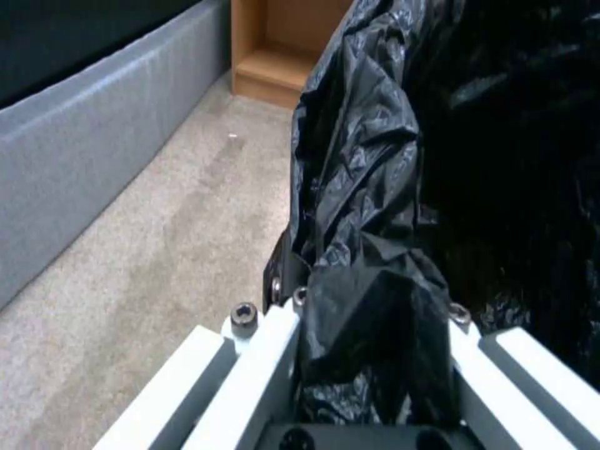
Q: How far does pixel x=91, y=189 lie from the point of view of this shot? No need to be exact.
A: Approximately 536 millimetres.
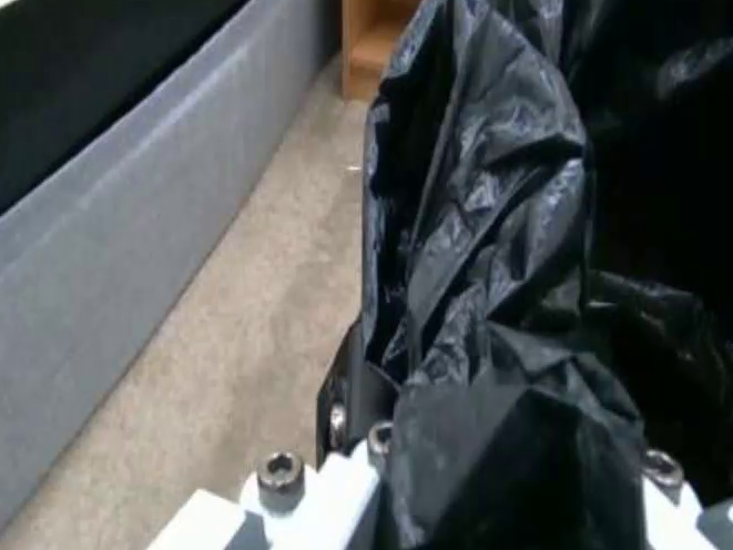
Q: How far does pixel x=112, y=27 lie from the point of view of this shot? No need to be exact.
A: Approximately 560 millimetres.
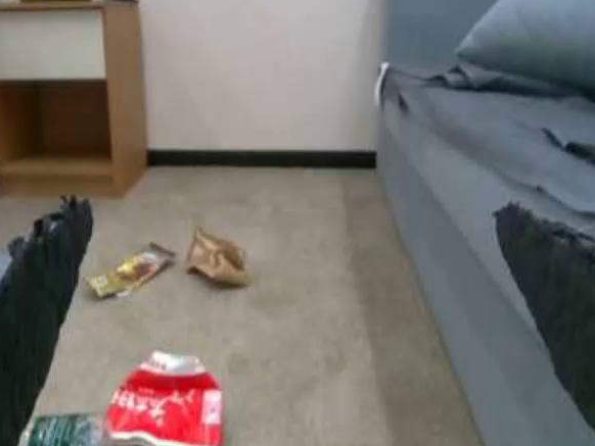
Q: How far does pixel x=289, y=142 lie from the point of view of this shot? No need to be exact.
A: Approximately 1756 millimetres.
